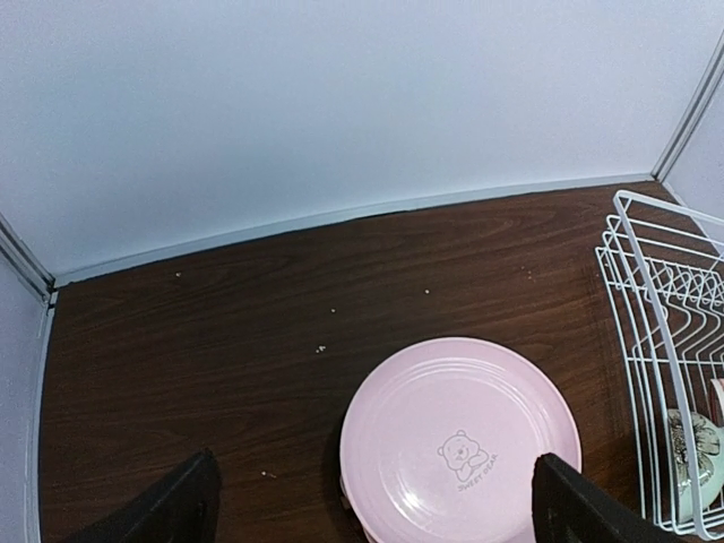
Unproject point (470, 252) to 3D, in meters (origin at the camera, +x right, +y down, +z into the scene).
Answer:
(0.127, -0.039, 0.478)

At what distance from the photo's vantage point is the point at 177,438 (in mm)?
324

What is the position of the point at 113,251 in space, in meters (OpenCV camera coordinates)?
(-0.363, -0.044, 0.451)

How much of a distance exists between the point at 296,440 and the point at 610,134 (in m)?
0.669

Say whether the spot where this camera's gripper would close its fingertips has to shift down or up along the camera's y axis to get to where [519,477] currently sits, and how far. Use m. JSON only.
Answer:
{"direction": "down", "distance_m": 0.108}

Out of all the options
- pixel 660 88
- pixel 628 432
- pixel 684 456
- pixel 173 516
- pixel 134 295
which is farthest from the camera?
pixel 660 88

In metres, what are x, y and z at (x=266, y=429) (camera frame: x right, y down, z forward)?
(-0.101, 0.140, 0.338)

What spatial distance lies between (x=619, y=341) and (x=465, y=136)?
13.26 inches

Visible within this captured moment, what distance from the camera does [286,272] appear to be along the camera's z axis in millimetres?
449

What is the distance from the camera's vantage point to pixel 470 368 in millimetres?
319

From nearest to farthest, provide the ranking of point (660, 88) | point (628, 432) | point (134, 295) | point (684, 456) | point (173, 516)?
point (173, 516), point (684, 456), point (628, 432), point (134, 295), point (660, 88)

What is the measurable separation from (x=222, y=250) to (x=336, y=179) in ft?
0.575

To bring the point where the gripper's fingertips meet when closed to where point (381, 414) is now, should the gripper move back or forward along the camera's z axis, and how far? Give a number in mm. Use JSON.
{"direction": "forward", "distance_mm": 195}

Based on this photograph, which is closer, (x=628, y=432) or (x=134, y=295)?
(x=628, y=432)

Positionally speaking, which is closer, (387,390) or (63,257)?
(387,390)

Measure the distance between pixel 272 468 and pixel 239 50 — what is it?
407 millimetres

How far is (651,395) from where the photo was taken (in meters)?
0.361

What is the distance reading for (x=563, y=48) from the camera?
39.7 centimetres

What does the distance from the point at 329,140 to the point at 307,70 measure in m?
0.096

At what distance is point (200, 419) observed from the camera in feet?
1.108

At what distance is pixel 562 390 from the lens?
36.9 cm

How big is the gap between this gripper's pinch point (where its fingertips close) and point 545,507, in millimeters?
47

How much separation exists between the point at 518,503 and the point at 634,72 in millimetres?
625

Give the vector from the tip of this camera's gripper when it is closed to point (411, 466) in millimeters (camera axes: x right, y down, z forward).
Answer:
(29, 89, 177)

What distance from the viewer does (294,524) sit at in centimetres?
28.6

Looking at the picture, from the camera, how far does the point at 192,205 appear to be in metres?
0.443

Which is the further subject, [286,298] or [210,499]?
[286,298]
